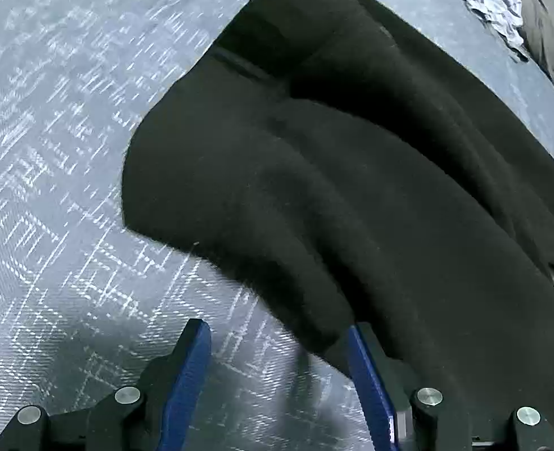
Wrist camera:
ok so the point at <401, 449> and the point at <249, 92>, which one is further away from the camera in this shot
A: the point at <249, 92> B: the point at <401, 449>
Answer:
A: the point at <249, 92>
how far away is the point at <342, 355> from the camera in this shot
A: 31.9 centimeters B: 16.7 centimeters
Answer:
B: 16.7 centimeters
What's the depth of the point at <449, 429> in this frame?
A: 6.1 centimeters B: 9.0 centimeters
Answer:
A: 6.1 centimeters
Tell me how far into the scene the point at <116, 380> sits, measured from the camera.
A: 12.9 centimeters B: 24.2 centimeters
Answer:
A: 12.9 centimeters
